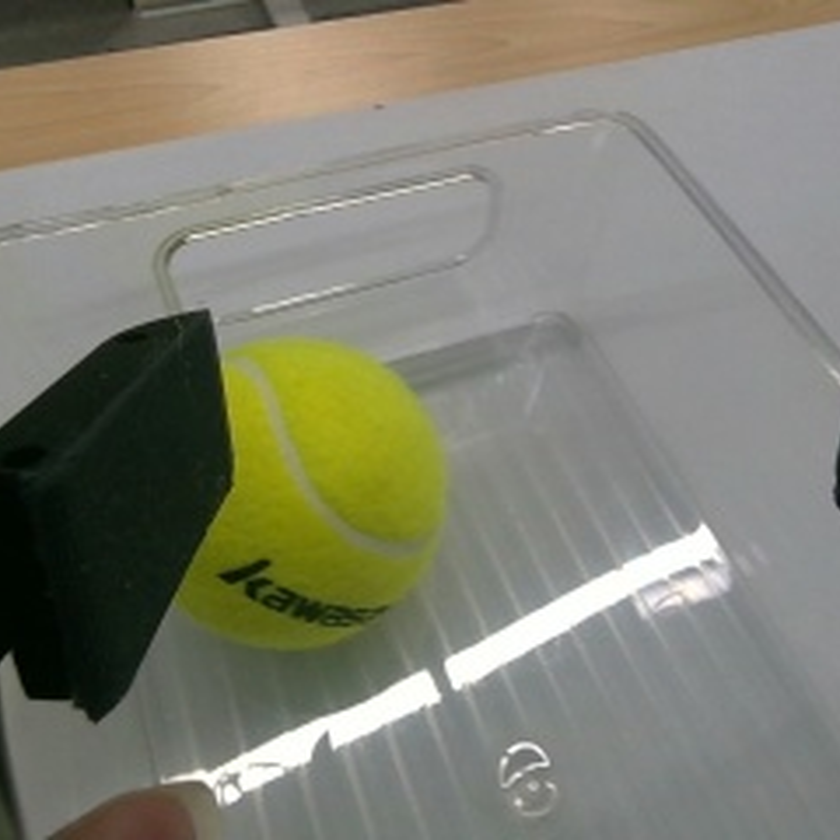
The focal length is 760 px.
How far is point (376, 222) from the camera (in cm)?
26.6
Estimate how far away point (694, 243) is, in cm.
27.5
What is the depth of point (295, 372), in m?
0.151
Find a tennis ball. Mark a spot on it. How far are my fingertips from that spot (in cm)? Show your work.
Where the fingertips would meet: at (520, 387), depth ≈ 10.8 cm
Tennis ball: at (313, 554), depth ≈ 14.6 cm
Forward = object depth - fingertip depth = 14.6 - 10.8 = 3.8 cm
Right of the fingertips ≈ -3.8 cm
Down from the fingertips ≈ 3.0 cm
Distance = sqrt(forward^2 + right^2 + down^2) = sqrt(3.8^2 + (-3.8)^2 + 3.0^2) = 6.2 cm
